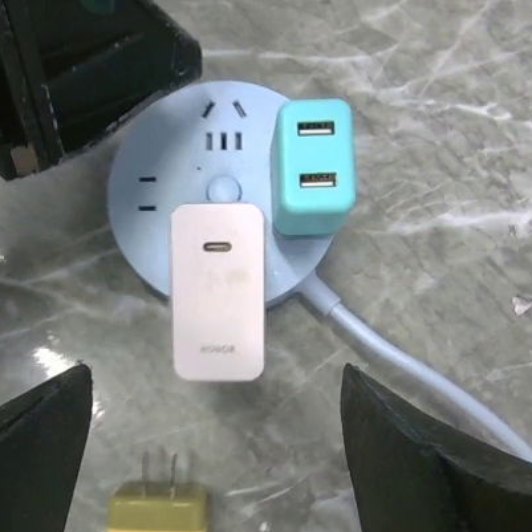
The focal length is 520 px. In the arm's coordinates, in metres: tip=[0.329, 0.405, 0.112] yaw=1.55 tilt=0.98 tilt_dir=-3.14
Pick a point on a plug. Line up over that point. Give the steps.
Plug: at (315, 189)
Going straight down, the gripper lands at: (217, 379)
Gap right in the picture ≈ 0.032 m
Gap up in the picture ≈ 0.063 m
Picture right, in the arm's axes = (cos(yaw), sin(yaw)) = (cos(1.55), sin(1.55)) = (0.021, 1.000)
Picture up, in the arm's axes = (-sin(yaw), cos(yaw)) = (-1.000, 0.021)
Move = gap right * picture right + gap up * picture up = 0.032 * (0.021, 1.000) + 0.063 * (-1.000, 0.021) = (-0.062, 0.033) m
New position = tip + move = (0.329, 0.405) + (-0.062, 0.033) = (0.267, 0.438) m
Length of the move = sqrt((-0.062)^2 + 0.033^2) = 0.070 m
Lined up to begin with (within 0.02 m)? 0.070 >= 0.02, so no
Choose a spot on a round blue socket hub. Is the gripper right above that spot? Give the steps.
Round blue socket hub: at (197, 146)
Going straight down, the gripper lands at: (217, 379)
Gap right in the picture ≈ -0.013 m
Gap up in the picture ≈ 0.098 m
Picture right, in the arm's axes = (cos(yaw), sin(yaw)) = (cos(1.55), sin(1.55)) = (0.021, 1.000)
Picture up, in the arm's axes = (-sin(yaw), cos(yaw)) = (-1.000, 0.021)
Move = gap right * picture right + gap up * picture up = -0.013 * (0.021, 1.000) + 0.098 * (-1.000, 0.021) = (-0.098, -0.011) m
New position = tip + move = (0.329, 0.405) + (-0.098, -0.011) = (0.231, 0.394) m
Length of the move = sqrt((-0.098)^2 + (-0.011)^2) = 0.099 m
Lined up (within 0.02 m)? 0.099 >= 0.02, so no
